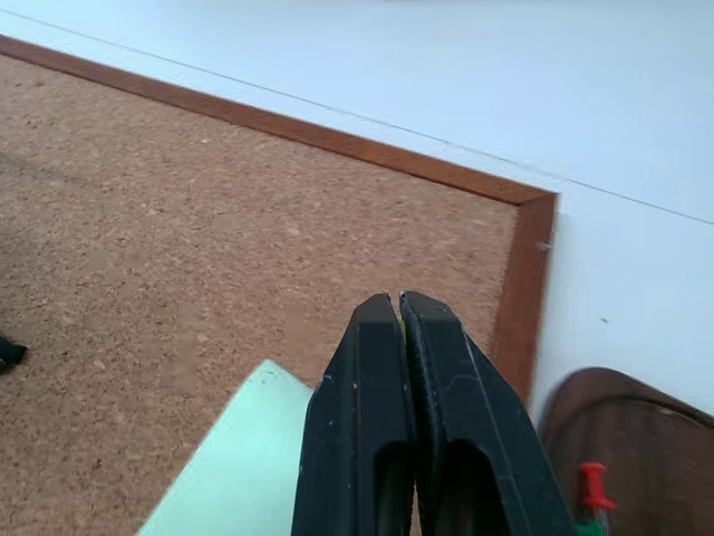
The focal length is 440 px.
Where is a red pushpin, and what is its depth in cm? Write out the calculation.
Pixel: (594, 499)
Opposite edges: (596, 463), (599, 509)
Size in pixels = √((599 − 596)² + (509 − 463)²) = 46 px
Actual size ≈ 1.4 cm
Depth = focal length × actual size ÷ size in pixels = 440 × 1.4 ÷ 46 = 13.4 cm
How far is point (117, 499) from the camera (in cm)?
12.8
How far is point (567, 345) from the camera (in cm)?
18.5
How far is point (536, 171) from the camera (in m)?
0.262
